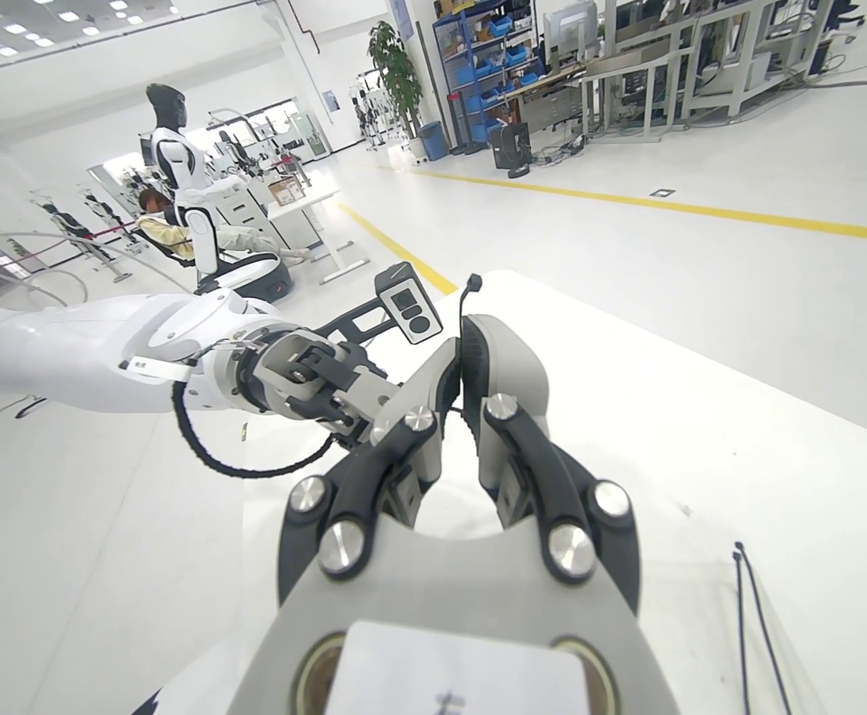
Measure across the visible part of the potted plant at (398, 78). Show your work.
Actual size ≈ 51.4 cm
Opposite edges: (383, 86), (414, 72)
Size in the image = √((414 - 383)² + (86 - 72)²) = 34 px
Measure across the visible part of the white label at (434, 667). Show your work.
Actual size ≈ 3.4 cm
Opposite edges: (338, 667), (582, 667)
Size in the image = 582 - 338 = 244 px
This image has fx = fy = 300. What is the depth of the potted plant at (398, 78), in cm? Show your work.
Distance from the camera = focal length × actual size / size in the image = 300 × 51.4 / 34 = 453.5 cm
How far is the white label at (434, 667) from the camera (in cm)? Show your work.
Distance from the camera = focal length × actual size / size in the image = 300 × 3.4 / 244 = 4.2 cm
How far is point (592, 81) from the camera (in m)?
3.292
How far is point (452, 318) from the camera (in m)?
0.595
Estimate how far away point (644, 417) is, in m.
0.349
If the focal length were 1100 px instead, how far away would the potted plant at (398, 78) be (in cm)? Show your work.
Distance from the camera = focal length × actual size / size in the image = 1100 × 51.4 / 34 = 1662.9 cm
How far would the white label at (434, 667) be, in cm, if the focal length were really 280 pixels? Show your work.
Distance from the camera = focal length × actual size / size in the image = 280 × 3.4 / 244 = 3.9 cm
